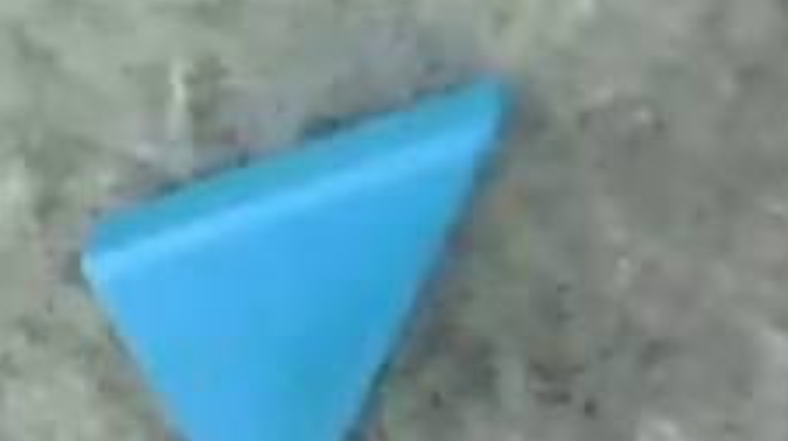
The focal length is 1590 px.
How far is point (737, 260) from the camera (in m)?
0.127
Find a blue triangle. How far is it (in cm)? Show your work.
Location: (302, 285)
Endpoints: (140, 201), (400, 331)
Size in the image = √((400 − 140)² + (331 − 201)²) = 291 px
Physical size ≈ 2.3 cm
Depth = focal length × physical size ÷ size in the image = 1590 × 2.3 ÷ 291 = 12.6 cm
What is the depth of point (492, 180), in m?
0.126
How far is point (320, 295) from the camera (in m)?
0.123
